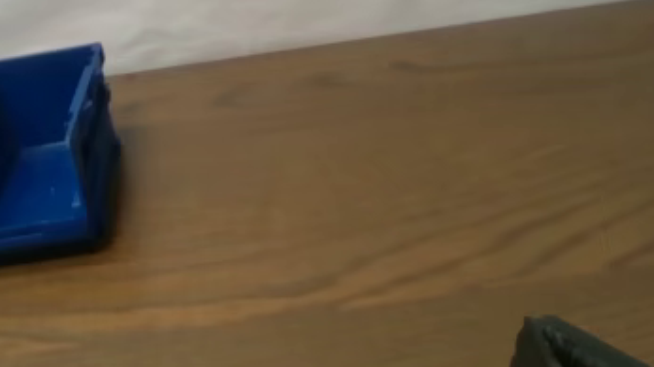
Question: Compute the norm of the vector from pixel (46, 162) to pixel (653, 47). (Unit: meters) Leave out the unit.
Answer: 0.517

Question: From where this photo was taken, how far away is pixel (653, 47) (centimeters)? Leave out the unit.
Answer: 56.4

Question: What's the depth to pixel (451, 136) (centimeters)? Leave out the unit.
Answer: 46.7

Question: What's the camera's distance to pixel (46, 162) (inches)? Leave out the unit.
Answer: 18.0

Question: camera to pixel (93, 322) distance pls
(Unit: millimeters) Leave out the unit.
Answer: 330

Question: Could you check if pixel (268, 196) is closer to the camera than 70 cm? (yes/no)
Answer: yes

